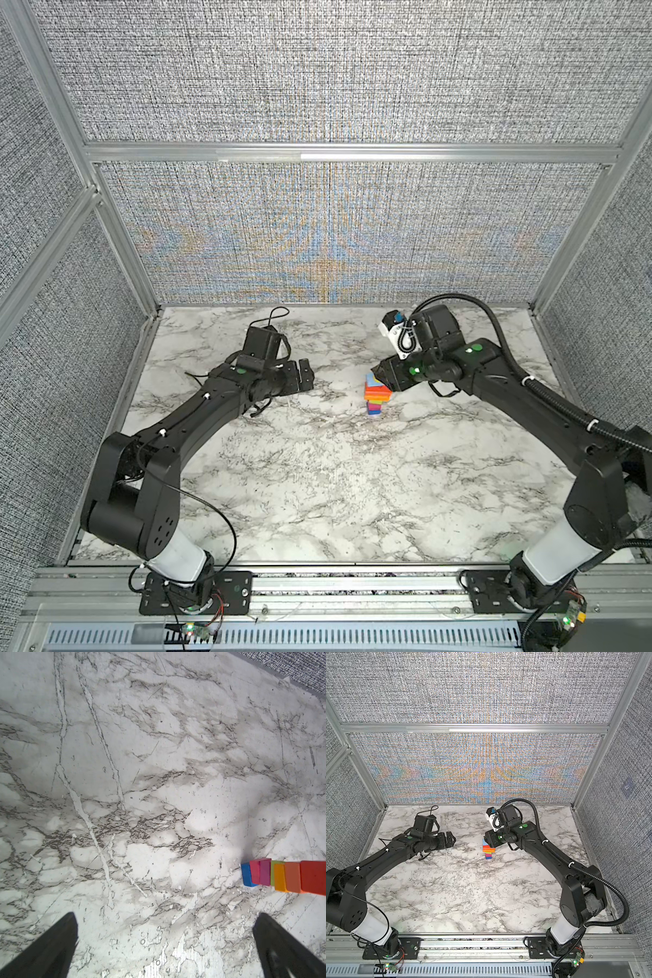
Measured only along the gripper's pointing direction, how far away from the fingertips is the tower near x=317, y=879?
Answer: Around 6.9 cm
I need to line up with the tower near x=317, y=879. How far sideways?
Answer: Right by 14.7 cm
